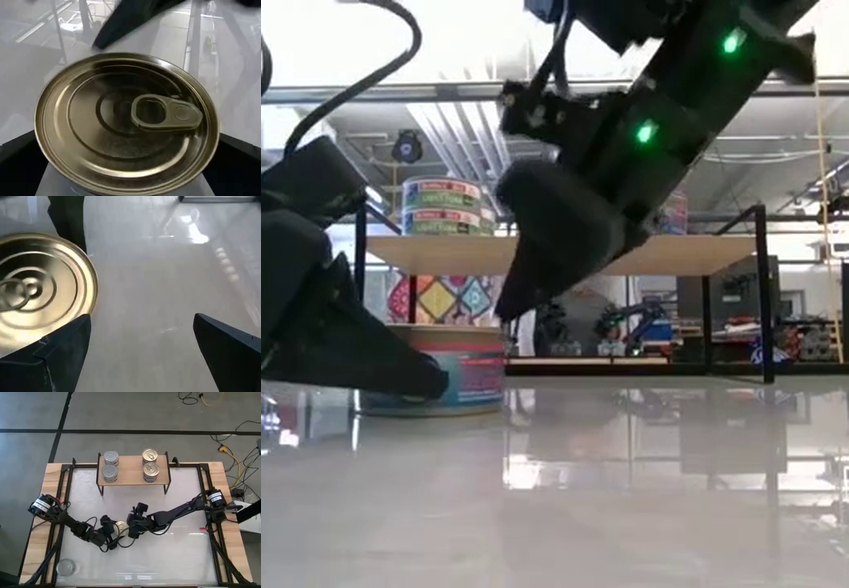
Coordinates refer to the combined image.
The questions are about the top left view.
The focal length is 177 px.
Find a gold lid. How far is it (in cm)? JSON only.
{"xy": [125, 120], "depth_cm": 8.6}
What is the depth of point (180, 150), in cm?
7.5
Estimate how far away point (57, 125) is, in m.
0.082
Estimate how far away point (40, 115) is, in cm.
8.2
